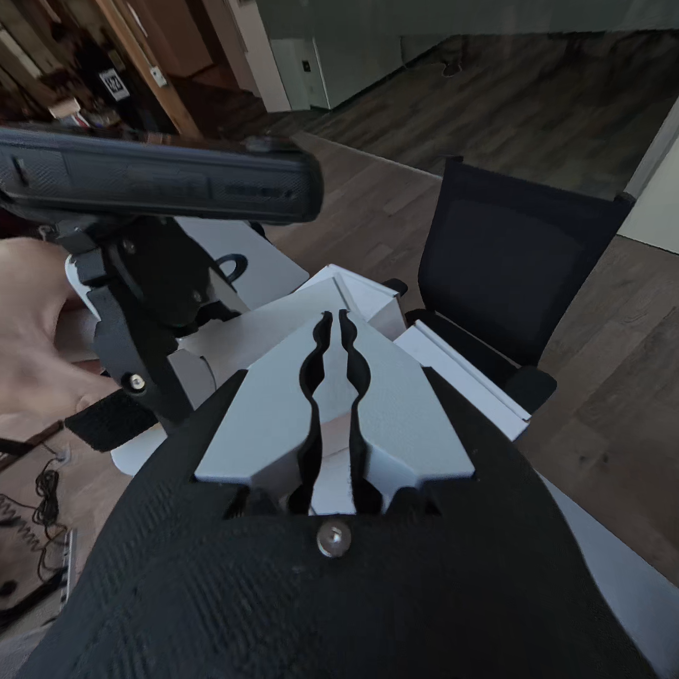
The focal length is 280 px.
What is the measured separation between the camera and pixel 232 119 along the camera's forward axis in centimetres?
490.9

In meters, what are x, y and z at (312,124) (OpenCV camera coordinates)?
(-0.380, -2.980, 3.945)

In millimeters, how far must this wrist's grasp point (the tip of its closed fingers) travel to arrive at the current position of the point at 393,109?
4534

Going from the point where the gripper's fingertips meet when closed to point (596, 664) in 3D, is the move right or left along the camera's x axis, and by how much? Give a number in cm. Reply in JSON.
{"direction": "right", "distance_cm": 3.6}

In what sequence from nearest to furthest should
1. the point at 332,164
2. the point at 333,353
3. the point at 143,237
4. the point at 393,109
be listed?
the point at 143,237, the point at 333,353, the point at 332,164, the point at 393,109

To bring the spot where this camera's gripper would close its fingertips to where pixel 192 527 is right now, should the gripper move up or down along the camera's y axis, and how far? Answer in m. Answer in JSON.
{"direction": "down", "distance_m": 0.049}

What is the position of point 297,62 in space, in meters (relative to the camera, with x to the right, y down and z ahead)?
(-0.547, -3.642, 3.749)

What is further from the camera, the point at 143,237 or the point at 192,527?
the point at 143,237

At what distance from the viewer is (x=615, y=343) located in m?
1.44

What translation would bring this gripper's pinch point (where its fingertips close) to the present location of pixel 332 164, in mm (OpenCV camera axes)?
(-71, -1927, 3014)

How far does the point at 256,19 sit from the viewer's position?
11.823 feet

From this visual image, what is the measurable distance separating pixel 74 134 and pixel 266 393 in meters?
0.10

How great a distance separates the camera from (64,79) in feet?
13.70

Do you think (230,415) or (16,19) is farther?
(16,19)

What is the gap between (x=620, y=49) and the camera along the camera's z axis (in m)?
2.73

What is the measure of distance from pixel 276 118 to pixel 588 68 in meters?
3.89

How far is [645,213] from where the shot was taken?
161.4 centimetres

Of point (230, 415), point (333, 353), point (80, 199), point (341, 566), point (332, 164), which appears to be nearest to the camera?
point (341, 566)

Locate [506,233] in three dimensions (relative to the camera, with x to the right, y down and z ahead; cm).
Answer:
(44.6, -28.3, 75.9)

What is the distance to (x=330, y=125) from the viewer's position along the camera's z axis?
3773mm

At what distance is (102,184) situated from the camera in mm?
98

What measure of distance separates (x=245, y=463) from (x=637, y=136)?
3589 mm

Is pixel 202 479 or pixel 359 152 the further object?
pixel 359 152

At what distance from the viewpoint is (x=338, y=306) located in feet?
0.67

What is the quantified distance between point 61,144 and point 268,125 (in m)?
5.42

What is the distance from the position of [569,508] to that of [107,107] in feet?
20.01

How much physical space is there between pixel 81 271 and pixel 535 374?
928 mm
